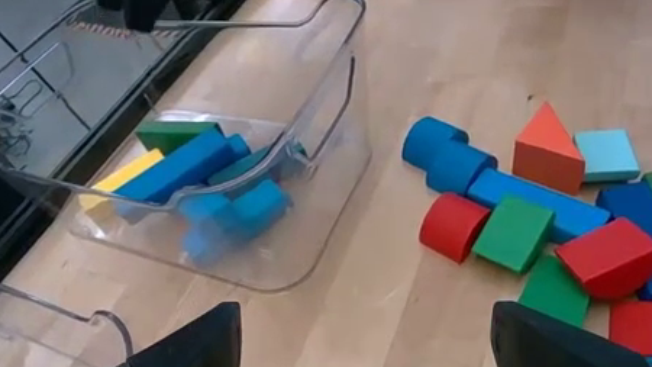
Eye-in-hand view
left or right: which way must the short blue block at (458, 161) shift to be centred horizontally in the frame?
left

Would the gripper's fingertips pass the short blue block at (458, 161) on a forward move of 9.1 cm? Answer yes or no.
no

